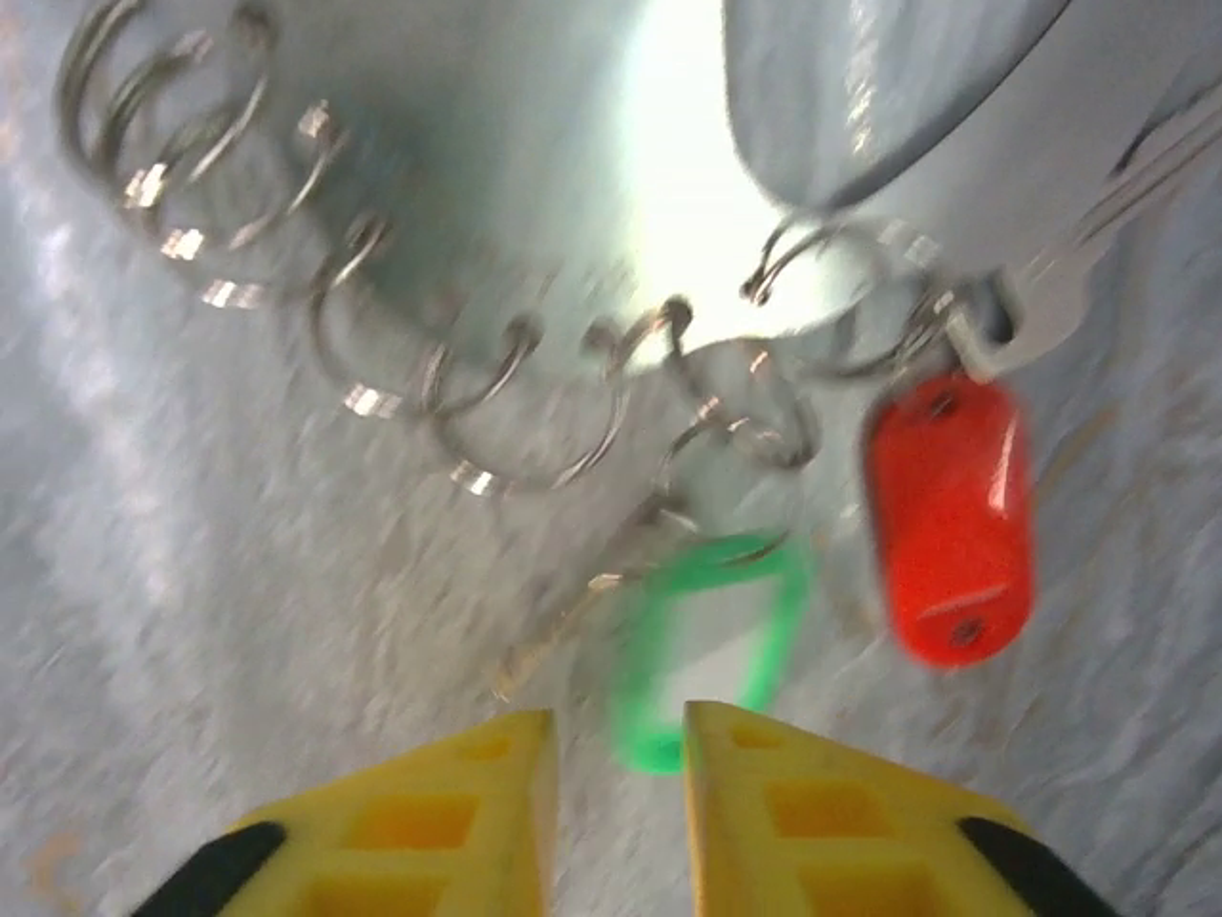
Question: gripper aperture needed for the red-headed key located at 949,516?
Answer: 2.3 cm

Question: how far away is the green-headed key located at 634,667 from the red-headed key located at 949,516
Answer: 5.0 cm

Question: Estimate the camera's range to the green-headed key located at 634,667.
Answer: 10.8 cm

